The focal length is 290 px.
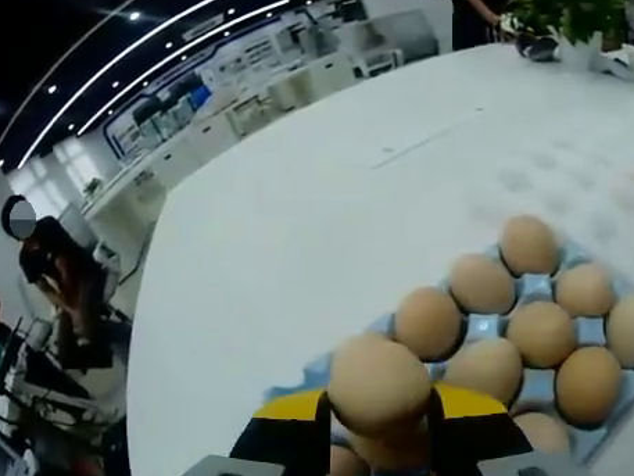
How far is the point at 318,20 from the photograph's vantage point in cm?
413.0

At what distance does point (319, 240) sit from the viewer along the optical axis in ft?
1.108

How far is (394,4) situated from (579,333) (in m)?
3.779

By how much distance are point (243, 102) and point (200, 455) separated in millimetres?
2739

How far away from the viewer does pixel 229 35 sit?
14.089 ft

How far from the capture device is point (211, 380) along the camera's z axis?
0.253m

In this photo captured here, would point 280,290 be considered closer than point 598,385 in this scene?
No

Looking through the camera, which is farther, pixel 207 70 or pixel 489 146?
pixel 207 70

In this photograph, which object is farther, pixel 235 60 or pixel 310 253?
pixel 235 60

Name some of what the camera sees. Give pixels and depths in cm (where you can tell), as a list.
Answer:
- white table (336, 192): 40.2 cm
- potted plant (572, 4)
- egg tray (627, 403)

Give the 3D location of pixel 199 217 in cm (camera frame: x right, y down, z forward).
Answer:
(-24.7, -4.4, 57.8)

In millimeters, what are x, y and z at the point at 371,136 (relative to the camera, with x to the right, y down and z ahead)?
(93, -185, 506)

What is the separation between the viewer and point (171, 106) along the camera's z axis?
4.670 metres

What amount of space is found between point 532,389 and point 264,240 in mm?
345

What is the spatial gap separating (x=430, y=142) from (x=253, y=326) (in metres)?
0.355

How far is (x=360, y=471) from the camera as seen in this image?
11.5cm

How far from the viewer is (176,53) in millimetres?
4282

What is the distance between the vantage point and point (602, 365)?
78 millimetres
